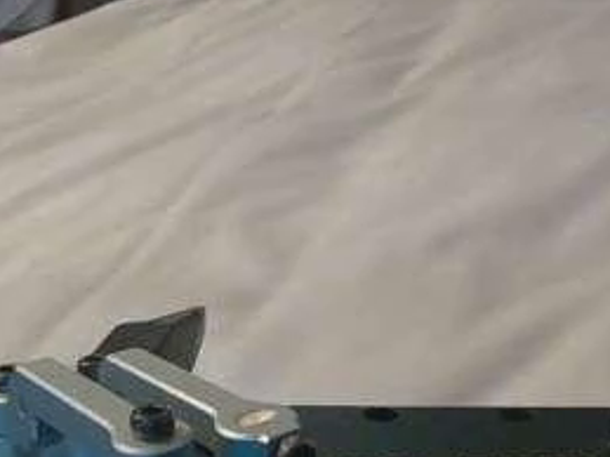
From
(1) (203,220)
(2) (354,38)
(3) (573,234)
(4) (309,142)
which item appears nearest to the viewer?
(3) (573,234)

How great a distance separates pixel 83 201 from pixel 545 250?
27.0 cm

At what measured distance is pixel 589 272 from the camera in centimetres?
40.3

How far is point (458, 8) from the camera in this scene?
1.070 metres

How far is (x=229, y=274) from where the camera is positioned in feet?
1.417

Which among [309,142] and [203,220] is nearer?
[203,220]

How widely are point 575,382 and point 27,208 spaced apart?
351 mm

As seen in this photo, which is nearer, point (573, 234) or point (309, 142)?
point (573, 234)

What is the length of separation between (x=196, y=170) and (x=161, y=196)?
4.1cm

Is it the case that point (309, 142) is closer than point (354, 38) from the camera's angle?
Yes

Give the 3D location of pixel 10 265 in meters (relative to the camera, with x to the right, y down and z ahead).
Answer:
(-0.144, 0.017, 0.475)

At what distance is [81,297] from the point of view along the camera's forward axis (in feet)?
1.384

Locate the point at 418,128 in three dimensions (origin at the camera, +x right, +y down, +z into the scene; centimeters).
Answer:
(7.7, -6.8, 61.7)

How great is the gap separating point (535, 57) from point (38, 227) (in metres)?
0.452

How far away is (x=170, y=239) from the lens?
18.76 inches

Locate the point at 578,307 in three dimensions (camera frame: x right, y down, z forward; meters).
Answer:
(0.111, 0.032, 0.375)

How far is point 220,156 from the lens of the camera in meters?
0.586

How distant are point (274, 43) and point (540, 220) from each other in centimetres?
54.4

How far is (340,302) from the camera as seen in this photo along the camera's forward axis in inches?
15.57

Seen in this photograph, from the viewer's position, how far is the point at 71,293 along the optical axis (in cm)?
42.9

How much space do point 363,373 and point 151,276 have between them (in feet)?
0.448

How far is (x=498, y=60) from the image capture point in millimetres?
796

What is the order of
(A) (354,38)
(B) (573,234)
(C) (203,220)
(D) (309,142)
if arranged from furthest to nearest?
(A) (354,38)
(D) (309,142)
(C) (203,220)
(B) (573,234)
